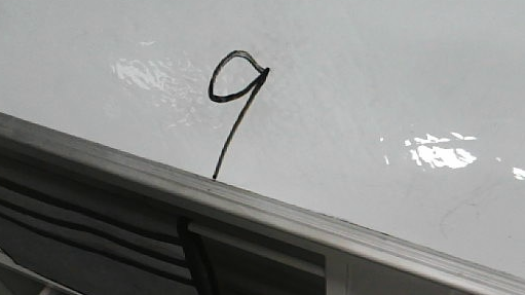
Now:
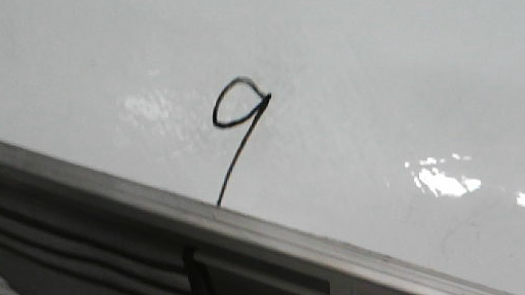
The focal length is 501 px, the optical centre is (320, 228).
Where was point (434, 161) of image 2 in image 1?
[435, 140]
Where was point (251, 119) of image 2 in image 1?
[248, 93]
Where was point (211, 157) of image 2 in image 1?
[207, 130]
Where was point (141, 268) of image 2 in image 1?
[135, 237]
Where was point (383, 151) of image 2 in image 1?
[384, 128]
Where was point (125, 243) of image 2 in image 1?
[119, 212]
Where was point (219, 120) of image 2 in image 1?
[215, 94]
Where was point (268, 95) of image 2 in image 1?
[266, 69]
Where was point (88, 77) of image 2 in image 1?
[78, 42]
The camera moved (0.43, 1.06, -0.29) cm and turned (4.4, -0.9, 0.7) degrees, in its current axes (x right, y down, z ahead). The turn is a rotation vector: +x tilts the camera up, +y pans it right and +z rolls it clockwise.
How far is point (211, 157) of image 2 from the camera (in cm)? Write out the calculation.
In image 1: (207, 130)
Lens distortion: small
With the camera's turn undone = (207, 130) rotated by (-4.4, 0.9, -0.7) degrees = (216, 171)
Parallax in y = 171 - 157 = 14 px
Pixels from centre = 171 - 228 = -57 px
Depth = (focal length · move down - pixels from centre · move ahead) / parallax = (501 · 1.06 - (-57) · (-0.29)) / 14 = (531.06 - 16.53) / 14 = 514.53 / 14 = 36.8 cm
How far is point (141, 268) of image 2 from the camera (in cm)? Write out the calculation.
In image 1: (135, 237)
Lens distortion: small
With the camera's turn undone = (135, 237) rotated by (-4.4, 0.9, -0.7) degrees = (143, 278)
Parallax in y = 278 - 268 = 10 px
Pixels from centre = 278 - 228 = 50 px
Depth = (focal length · move down - pixels from centre · move ahead) / parallax = (501 · 1.06 - 50 · (-0.29)) / 10 = (531.06 - (-14.5)) / 10 = 545.56 / 10 = 54.6 cm
